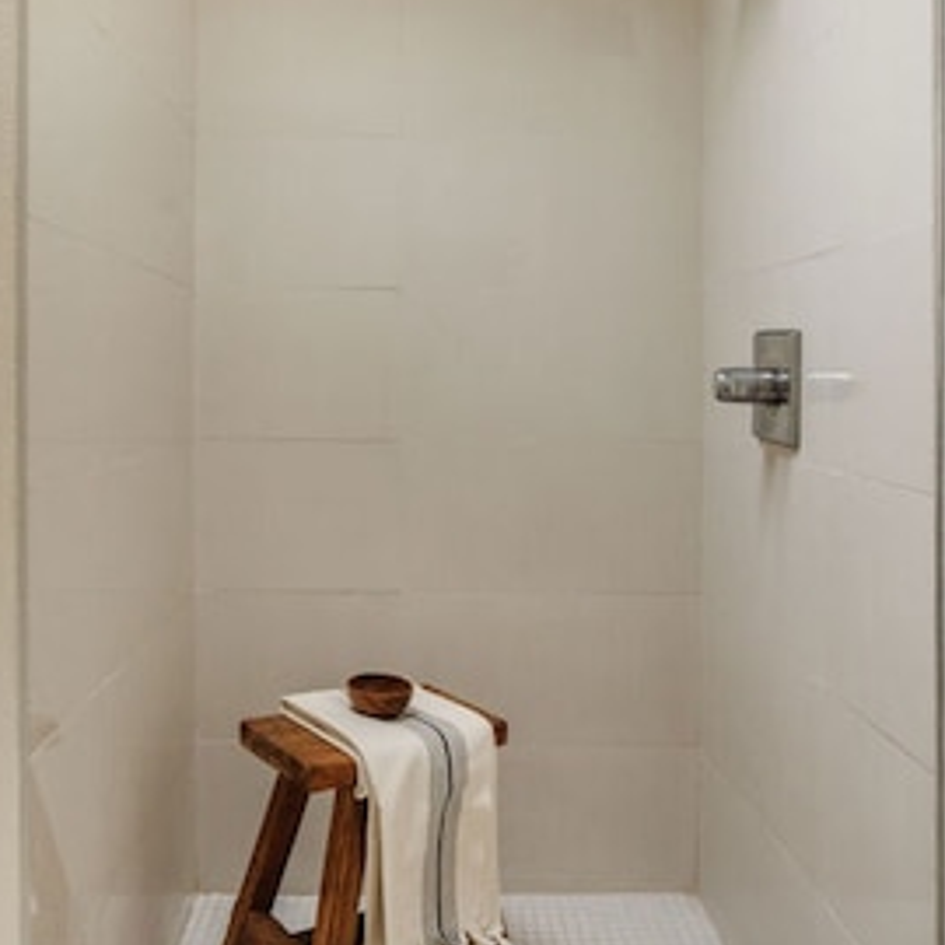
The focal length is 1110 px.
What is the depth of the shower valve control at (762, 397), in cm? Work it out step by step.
Edge pixels: (766, 328), (766, 446)
Physical size ≈ 17.3 cm
Size in the image = 446 − 328 = 118 px
Distance from the camera = focal length × physical size ÷ size in the image = 1110 × 17.3 ÷ 118 = 162.7 cm
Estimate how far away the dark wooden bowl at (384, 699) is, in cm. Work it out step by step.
Edge pixels: (344, 689), (415, 689)
Physical size ≈ 10.8 cm
Size in the image = 415 − 344 = 71 px
Distance from the camera = focal length × physical size ÷ size in the image = 1110 × 10.8 ÷ 71 = 168.8 cm
